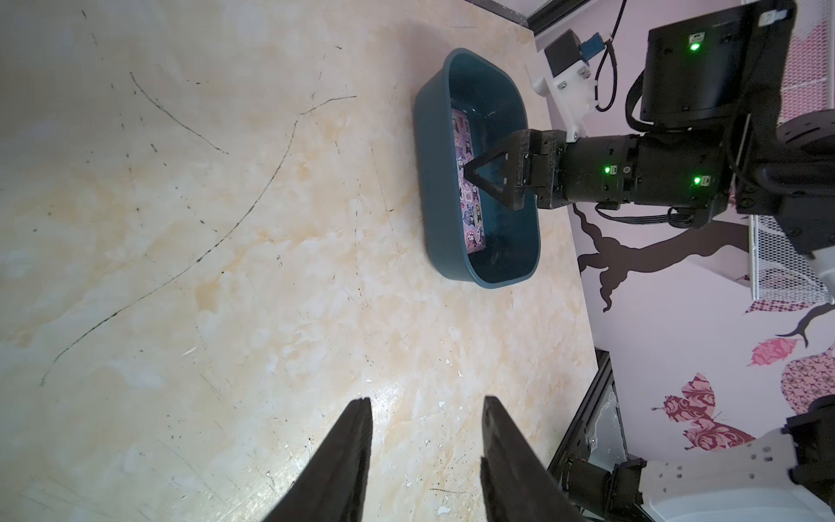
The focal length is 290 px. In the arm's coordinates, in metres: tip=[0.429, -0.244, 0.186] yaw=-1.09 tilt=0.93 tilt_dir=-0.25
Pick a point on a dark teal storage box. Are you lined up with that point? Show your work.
Dark teal storage box: pixel (471, 85)
Going straight down, the gripper lands at: (272, 352)
Offset right in the image ≈ 0.201 m
Offset up in the image ≈ 0.288 m
Image right, in the arm's axes = (cos(yaw), sin(yaw)) = (cos(-1.09), sin(-1.09)) = (0.462, -0.887)
Image up, in the arm's axes = (-sin(yaw), cos(yaw)) = (0.887, 0.462)
Move = offset right · image right + offset up · image up = 0.201 · (0.462, -0.887) + 0.288 · (0.887, 0.462) = (0.348, -0.045) m
Target = tip + move = (0.429, -0.244) + (0.348, -0.045) = (0.777, -0.289) m
Length of the move = √(0.348² + (-0.045)²) = 0.351 m
Lined up (within 0.02 m)? 0.351 ≥ 0.02, so no
